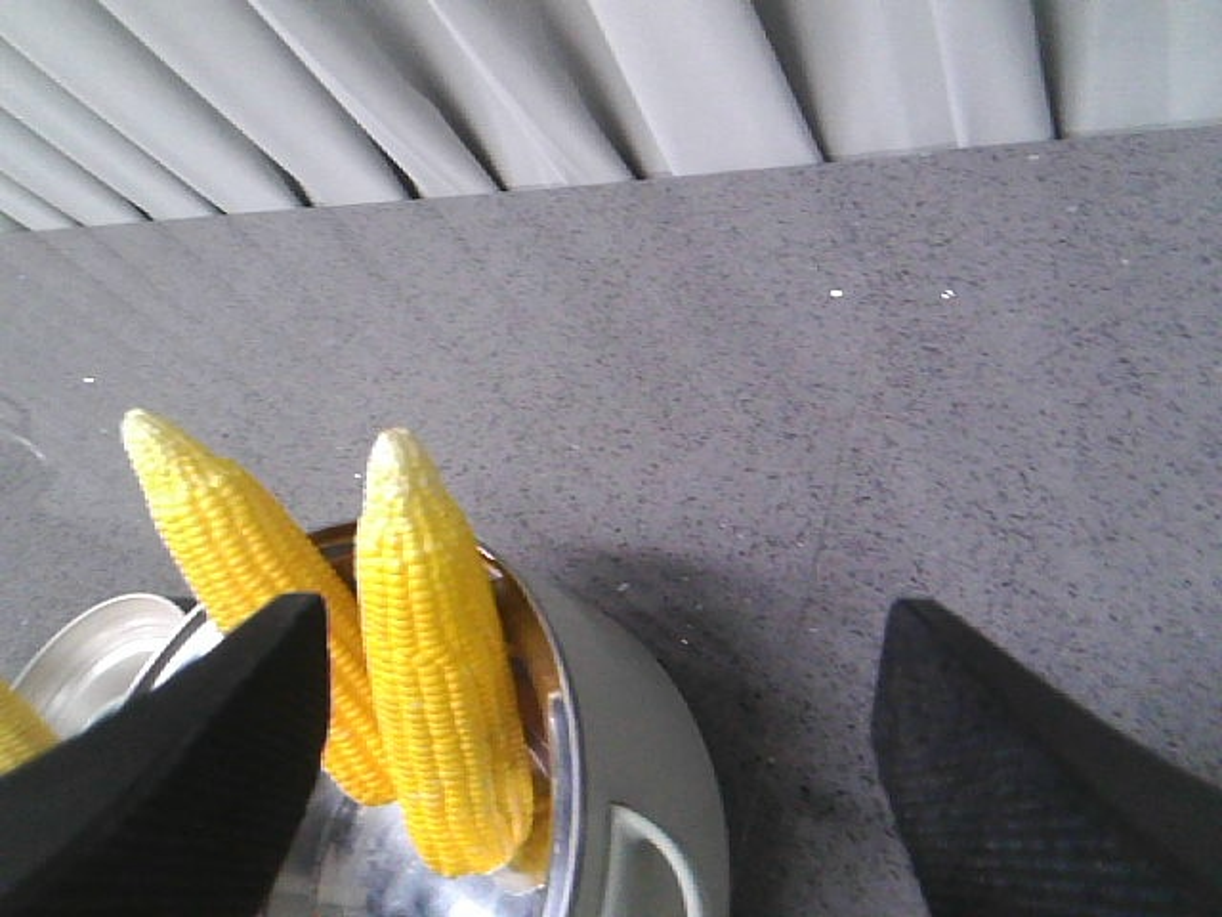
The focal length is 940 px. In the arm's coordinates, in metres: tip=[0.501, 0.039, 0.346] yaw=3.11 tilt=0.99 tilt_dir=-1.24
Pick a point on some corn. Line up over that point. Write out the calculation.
Corn: at (430, 625)
Going straight down, the gripper lands at: (970, 875)
Offset right in the image ≈ -0.124 m
Offset up in the image ≈ 0.060 m
Image right, in the arm's axes = (cos(yaw), sin(yaw)) = (cos(3.11), sin(3.11)) = (-1.000, 0.032)
Image up, in the arm's axes = (-sin(yaw), cos(yaw)) = (-0.032, -1.000)
Move = offset right × image right + offset up × image up = -0.124 × (-1.000, 0.032) + 0.060 × (-0.032, -1.000) = (0.122, -0.064) m
Goal = tip + move = (0.501, 0.039) + (0.122, -0.064) = (0.623, -0.025) m
Length of the move = √(0.122² + (-0.064)²) = 0.138 m
Lined up already (within 0.02 m)? 0.138 ≥ 0.02, so no
